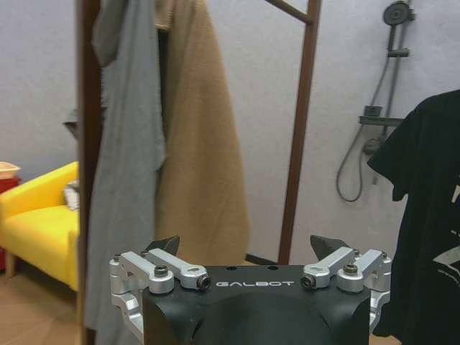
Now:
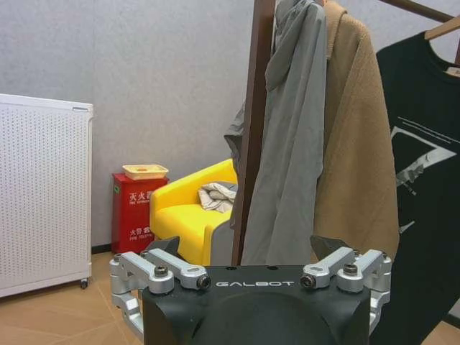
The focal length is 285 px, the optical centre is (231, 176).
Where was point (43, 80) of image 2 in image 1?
out of view
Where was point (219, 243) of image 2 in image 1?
hidden
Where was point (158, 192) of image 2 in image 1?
[5, 197]
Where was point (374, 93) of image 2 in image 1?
[214, 70]
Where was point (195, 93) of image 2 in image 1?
[50, 73]
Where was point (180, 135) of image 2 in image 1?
[35, 124]
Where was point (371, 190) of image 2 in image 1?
[217, 178]
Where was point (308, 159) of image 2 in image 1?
[139, 147]
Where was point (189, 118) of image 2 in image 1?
[45, 103]
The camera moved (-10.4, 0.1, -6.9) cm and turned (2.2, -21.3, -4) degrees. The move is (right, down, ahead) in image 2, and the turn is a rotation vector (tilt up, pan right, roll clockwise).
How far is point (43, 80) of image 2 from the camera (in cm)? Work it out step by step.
Match in image 1: out of view, so can't triangulate
Depth by eye ≈ 168.6 cm
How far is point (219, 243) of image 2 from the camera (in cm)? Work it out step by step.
Match in image 1: hidden, so can't triangulate
Depth by eye ≈ 149.1 cm
